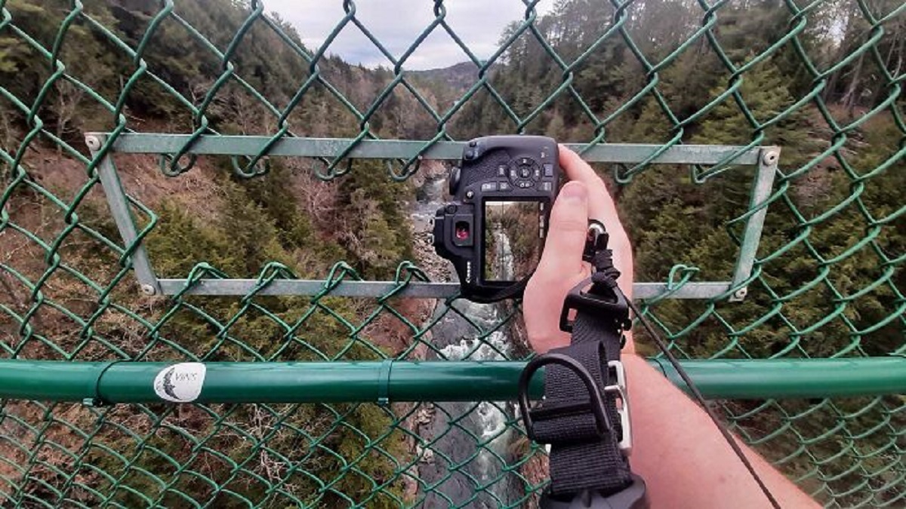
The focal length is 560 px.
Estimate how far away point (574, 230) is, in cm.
37.8
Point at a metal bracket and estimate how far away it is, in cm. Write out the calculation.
Position in the image: (411, 149)
Endpoints: (107, 198), (765, 210)
Apparent size = sqrt((765 - 107)^2 + (210 - 198)^2) = 658 px
Physical size ≈ 56.1 cm
Depth = focal length * physical size / apparent size = 560 * 56.1 / 658 = 47.7 cm
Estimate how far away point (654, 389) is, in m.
0.409
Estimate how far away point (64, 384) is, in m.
0.459
